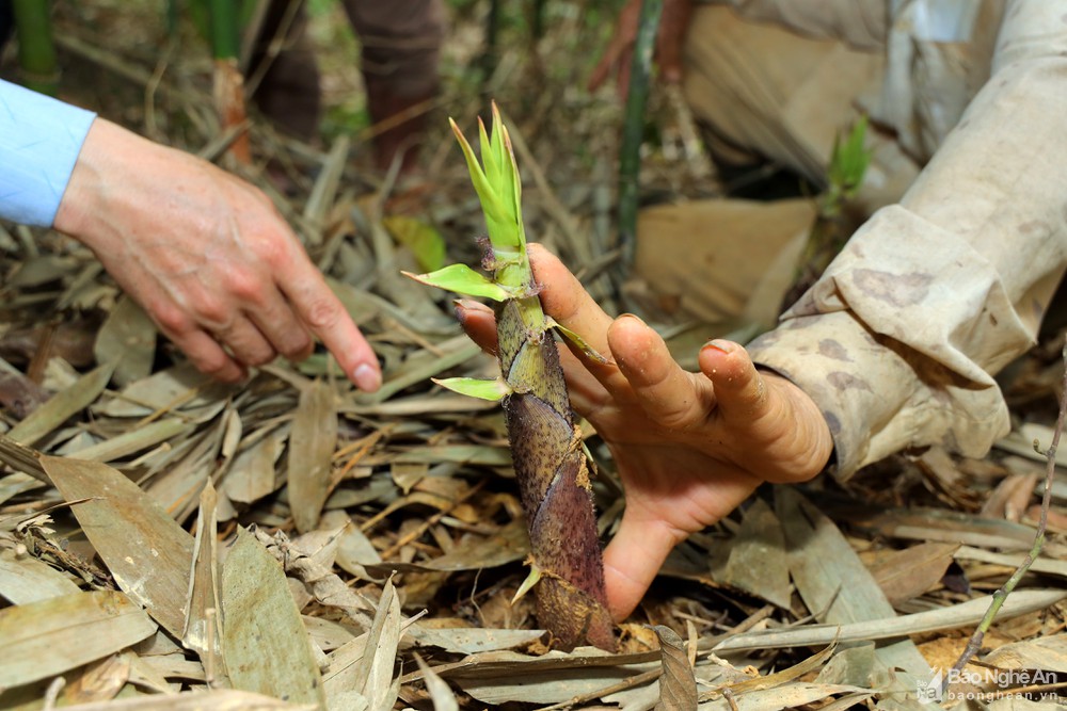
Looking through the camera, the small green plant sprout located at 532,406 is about sixty centimetres away.
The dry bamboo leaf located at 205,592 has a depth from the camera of sixty-three centimetres.
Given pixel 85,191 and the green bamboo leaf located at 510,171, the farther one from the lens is pixel 85,191.
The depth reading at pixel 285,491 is seventy-nine centimetres.
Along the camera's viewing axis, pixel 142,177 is seventy-three centimetres out.
